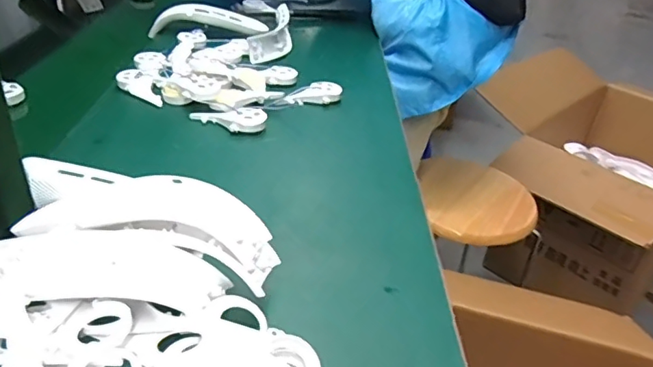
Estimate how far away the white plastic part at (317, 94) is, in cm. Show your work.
Edges: (285, 96), (341, 95)
Physical size ≈ 7.7 cm
Size in pixels = sqrt((341 - 285)^2 + (96 - 95)^2) = 56 px
Focal length ≈ 530 px
Distance from the camera = focal length * physical size / size in pixels = 530 * 7.7 / 56 = 72.9 cm
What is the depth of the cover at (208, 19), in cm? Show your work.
Edges: (148, 32), (269, 28)
Physical size ≈ 21.1 cm
Size in pixels = sqrt((269 - 148)^2 + (32 - 28)^2) = 121 px
Distance from the camera = focal length * physical size / size in pixels = 530 * 21.1 / 121 = 92.4 cm
